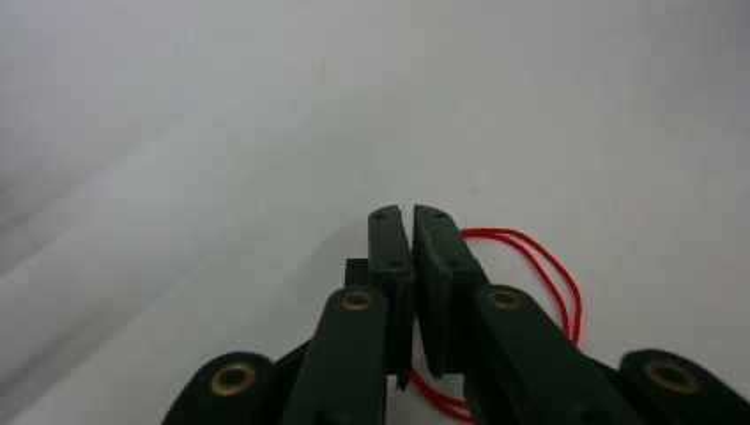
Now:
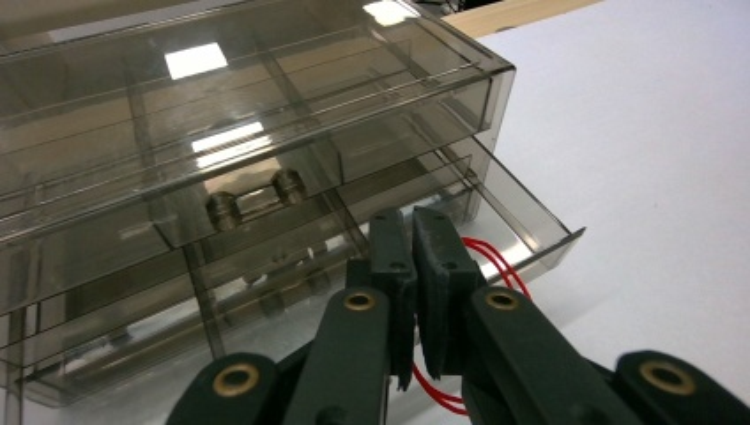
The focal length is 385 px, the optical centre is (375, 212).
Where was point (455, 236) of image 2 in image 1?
on the gripper
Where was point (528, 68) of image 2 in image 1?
out of view
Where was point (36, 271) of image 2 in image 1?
out of view
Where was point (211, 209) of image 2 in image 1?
moved
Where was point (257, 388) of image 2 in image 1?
on the gripper
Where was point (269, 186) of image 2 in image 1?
moved
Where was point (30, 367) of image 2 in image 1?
out of view
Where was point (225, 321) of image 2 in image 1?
out of view
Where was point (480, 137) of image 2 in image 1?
out of view
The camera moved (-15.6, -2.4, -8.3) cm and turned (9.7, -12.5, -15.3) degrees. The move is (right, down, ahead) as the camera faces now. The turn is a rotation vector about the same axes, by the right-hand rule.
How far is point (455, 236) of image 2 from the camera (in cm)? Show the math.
In image 1: it moves with the camera, so can't triangulate
Estimated depth ≈ 8.8 cm
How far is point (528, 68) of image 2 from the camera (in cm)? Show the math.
In image 1: out of view, so can't triangulate
Estimated depth ≈ 35.9 cm
